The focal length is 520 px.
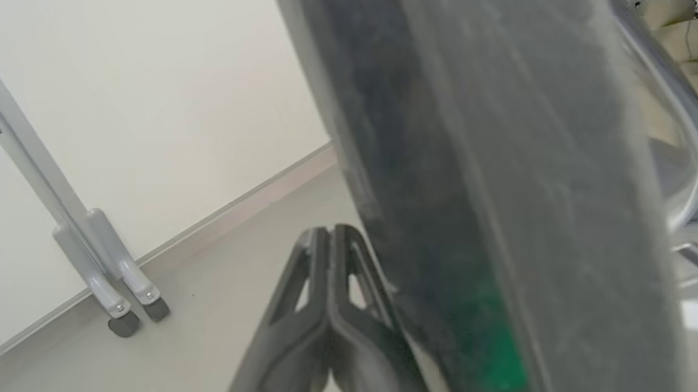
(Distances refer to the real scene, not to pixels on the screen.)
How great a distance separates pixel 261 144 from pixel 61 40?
53.1cm

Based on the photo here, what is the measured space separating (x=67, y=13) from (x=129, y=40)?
13.9cm

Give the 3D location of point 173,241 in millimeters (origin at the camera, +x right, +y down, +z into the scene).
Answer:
(-425, 110, 1267)

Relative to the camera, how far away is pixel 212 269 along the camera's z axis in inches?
42.62

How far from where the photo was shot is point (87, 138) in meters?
1.16

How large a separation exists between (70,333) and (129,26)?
0.67m

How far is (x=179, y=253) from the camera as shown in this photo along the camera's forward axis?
3.925ft

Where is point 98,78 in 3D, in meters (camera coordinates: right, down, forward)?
(-0.558, -0.263, 1.140)

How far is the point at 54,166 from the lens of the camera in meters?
1.13

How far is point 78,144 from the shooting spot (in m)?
1.15

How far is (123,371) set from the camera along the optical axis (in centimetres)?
90.1

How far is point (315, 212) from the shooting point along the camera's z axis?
1.12 meters

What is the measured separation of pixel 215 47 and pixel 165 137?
0.26 metres

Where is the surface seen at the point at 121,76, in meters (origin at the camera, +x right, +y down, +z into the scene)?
(-0.519, -0.273, 1.165)

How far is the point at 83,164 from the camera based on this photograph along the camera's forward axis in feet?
3.82

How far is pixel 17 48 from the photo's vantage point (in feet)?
3.37
